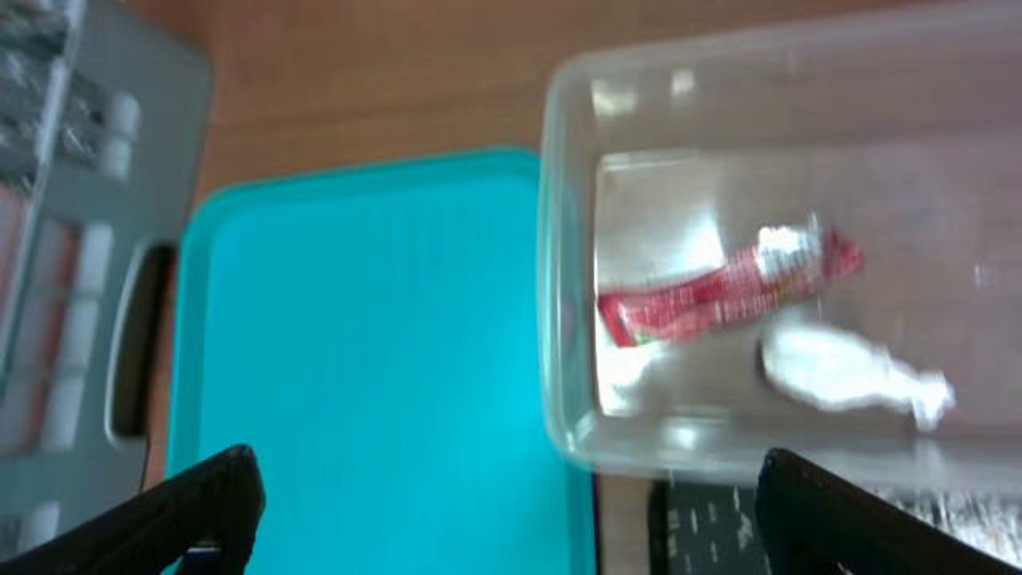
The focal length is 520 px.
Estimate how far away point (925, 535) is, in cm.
6.2
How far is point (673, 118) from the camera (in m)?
0.285
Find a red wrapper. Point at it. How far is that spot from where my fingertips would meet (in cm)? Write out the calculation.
Where the fingertips would meet: pixel (505, 475), depth ≈ 9.5 cm
Red wrapper: pixel (740, 302), depth ≈ 26.4 cm
Ahead = object depth − fingertip depth = 26.4 − 9.5 = 16.9 cm
Right of the fingertips ≈ 11.9 cm
Down from the fingertips ≈ -2.6 cm
Total distance = √(ahead² + right² + down²) = √(16.9² + 11.9² + (-2.6)²) = 20.8 cm
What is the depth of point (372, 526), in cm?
33.7
